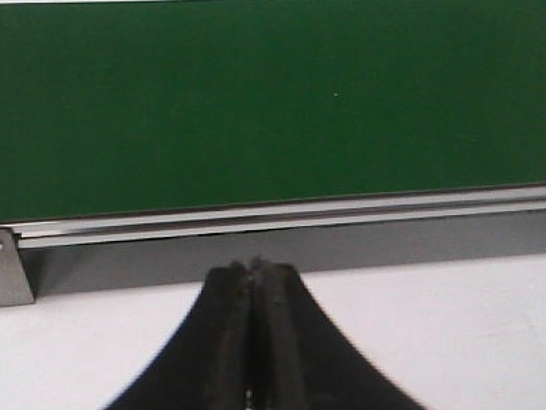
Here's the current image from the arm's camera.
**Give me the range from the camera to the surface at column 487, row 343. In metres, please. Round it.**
0.36 metres

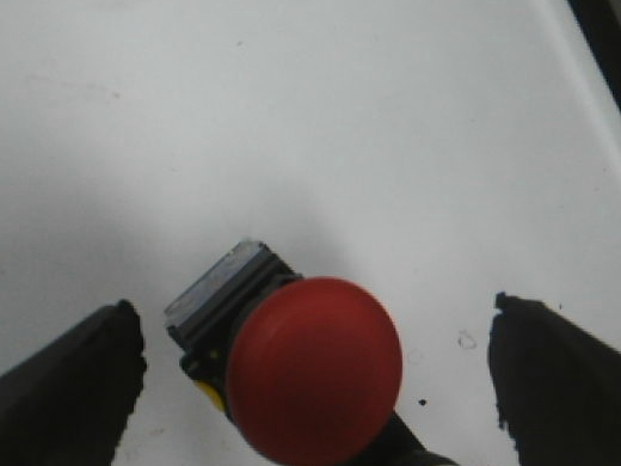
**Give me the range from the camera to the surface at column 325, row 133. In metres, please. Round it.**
0.20 metres

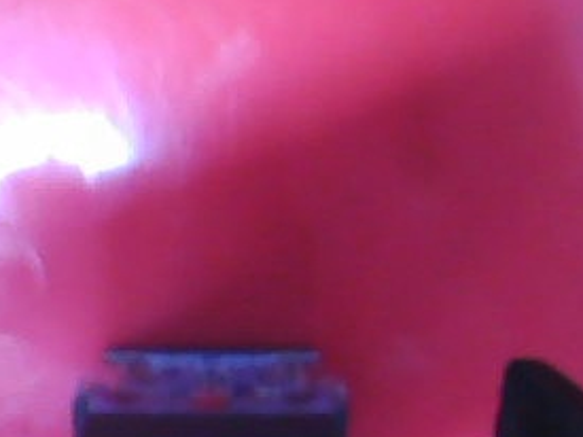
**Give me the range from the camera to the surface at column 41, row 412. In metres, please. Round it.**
0.15 metres

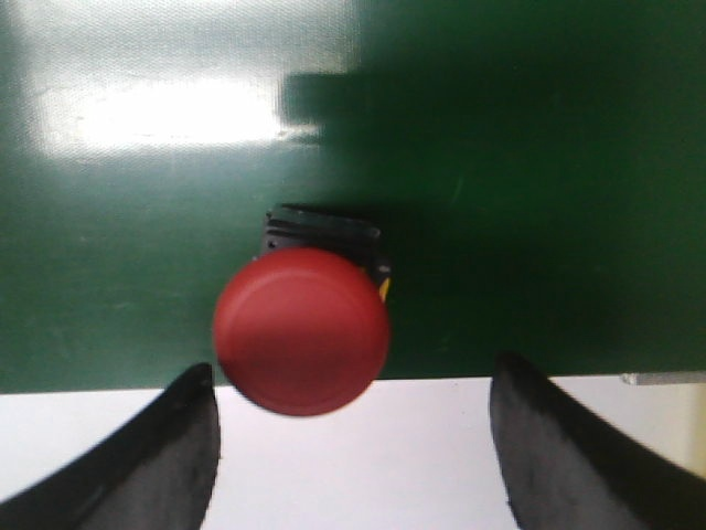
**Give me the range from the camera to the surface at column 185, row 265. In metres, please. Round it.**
0.19 metres

